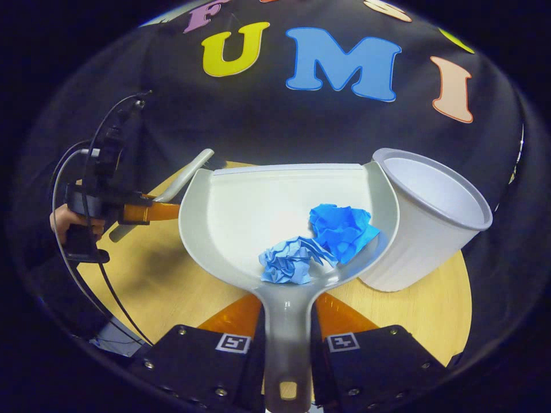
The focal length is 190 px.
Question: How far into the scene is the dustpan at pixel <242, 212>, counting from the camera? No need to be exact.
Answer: Approximately 7 inches.

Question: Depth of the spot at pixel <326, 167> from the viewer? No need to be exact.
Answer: Depth: 7 inches.

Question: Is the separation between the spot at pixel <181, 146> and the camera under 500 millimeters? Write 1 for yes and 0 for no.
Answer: 0

